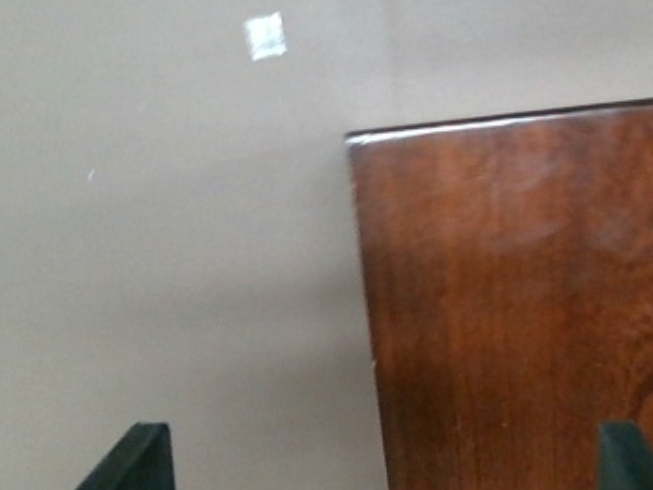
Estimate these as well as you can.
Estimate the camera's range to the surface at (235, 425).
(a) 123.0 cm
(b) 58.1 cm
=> b
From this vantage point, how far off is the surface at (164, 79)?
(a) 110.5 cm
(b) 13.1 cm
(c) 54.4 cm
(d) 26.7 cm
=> c
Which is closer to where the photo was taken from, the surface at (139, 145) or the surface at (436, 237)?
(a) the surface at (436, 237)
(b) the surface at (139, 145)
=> a
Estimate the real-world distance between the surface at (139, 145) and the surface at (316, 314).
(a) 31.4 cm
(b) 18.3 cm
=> b
